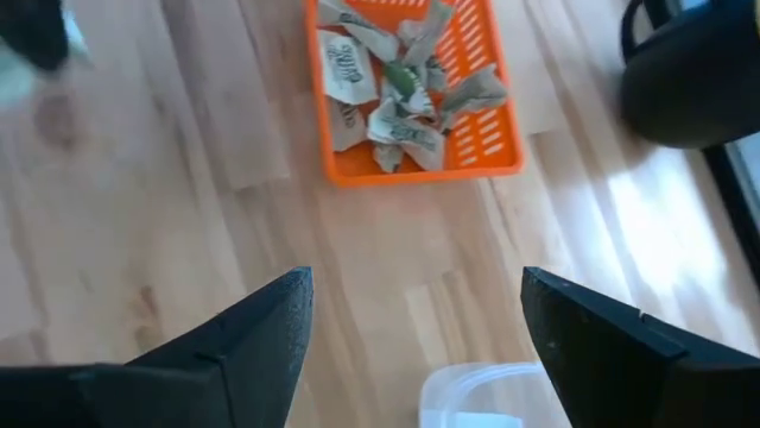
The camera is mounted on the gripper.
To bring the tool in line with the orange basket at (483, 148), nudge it right.
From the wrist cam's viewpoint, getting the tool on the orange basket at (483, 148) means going up.
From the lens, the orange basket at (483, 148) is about 9.4 in away.
